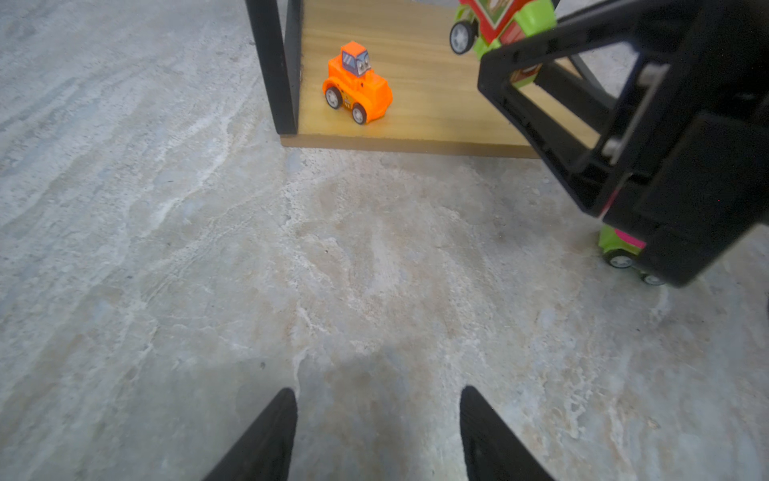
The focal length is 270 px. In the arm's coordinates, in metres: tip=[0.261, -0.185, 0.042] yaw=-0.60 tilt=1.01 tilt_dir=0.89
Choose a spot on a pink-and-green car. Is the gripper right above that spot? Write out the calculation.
Pink-and-green car: at (620, 249)
Spot straight below the gripper: (366, 406)
Error right in the image: about 0.155 m
Error up in the image: about 0.078 m
Image right, in the arm's axes = (cos(yaw), sin(yaw)) = (cos(-0.60), sin(-0.60)) = (0.825, -0.565)
Image up, in the arm's axes = (-sin(yaw), cos(yaw)) = (0.565, 0.825)
Move = error right * image right + error up * image up = 0.155 * (0.825, -0.565) + 0.078 * (0.565, 0.825) = (0.172, -0.023) m
Target = tip + move = (0.261, -0.185) + (0.172, -0.023) = (0.433, -0.208) m
Length of the move = sqrt(0.172^2 + (-0.023)^2) = 0.174 m
Lined up (within 0.02 m)? 0.174 >= 0.02, so no
